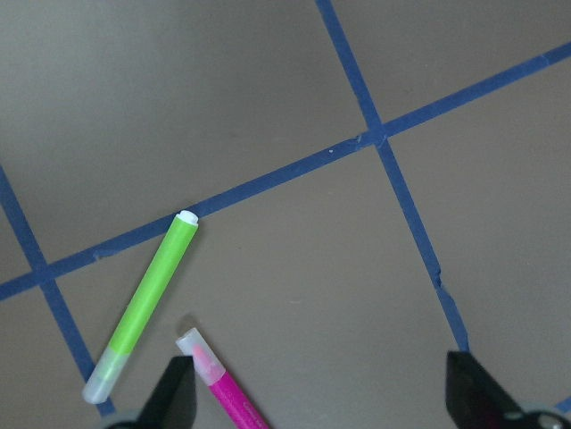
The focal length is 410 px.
what's the real distance point 194,288 to point 461,182
20 centimetres
How far back from the lens is point 194,288?
28 centimetres
Camera distance of point 433,196?
29 centimetres
What's the distance to point 536,82 from the camera position?
30 centimetres
What distance separates point 461,182 from the camera?
29 centimetres
If I'm looking through this camera, how far away is point 546,388?
30 centimetres
